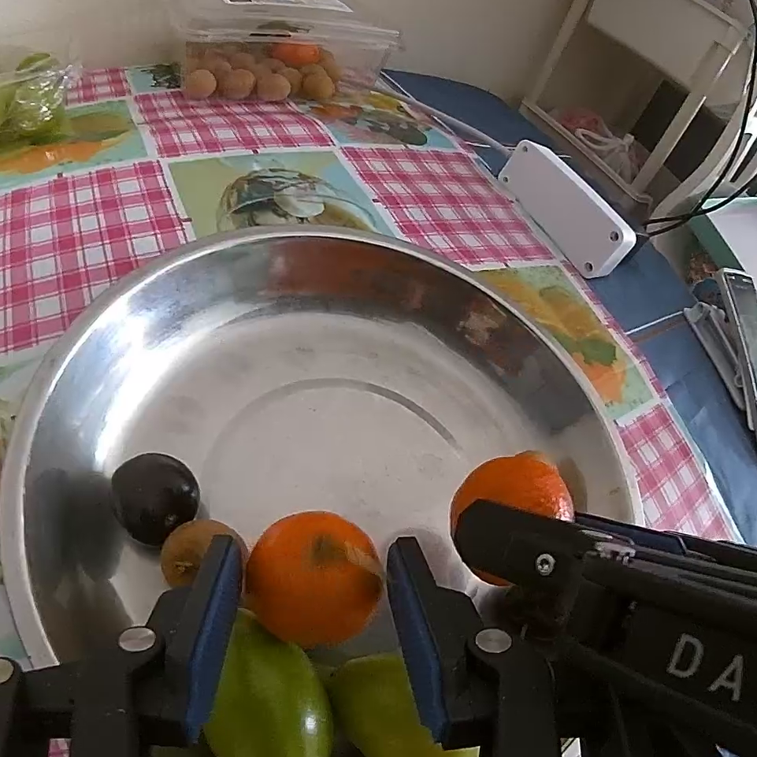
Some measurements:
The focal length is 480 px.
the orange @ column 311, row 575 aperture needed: 3 cm
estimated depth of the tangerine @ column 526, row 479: 13 cm
